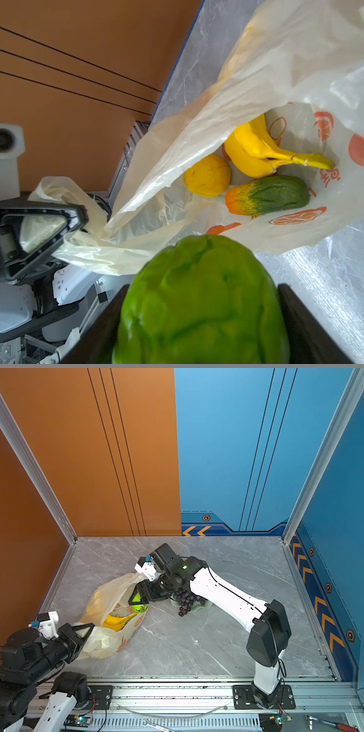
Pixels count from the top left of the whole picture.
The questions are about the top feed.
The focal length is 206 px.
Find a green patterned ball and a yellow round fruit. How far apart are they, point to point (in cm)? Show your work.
Green patterned ball: at (203, 305), depth ≈ 6.6 cm
Yellow round fruit: at (207, 175), depth ≈ 33.3 cm
Difference in the image plane ≈ 4.1 cm
Depth difference = 33.3 − 6.6 = 26.7 cm
Total distance = √(difference in the image plane² + depth difference²) = √(4.1² + 26.7²) = 27.0 cm
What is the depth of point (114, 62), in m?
0.472
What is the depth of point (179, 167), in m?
0.142
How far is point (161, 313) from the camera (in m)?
0.065
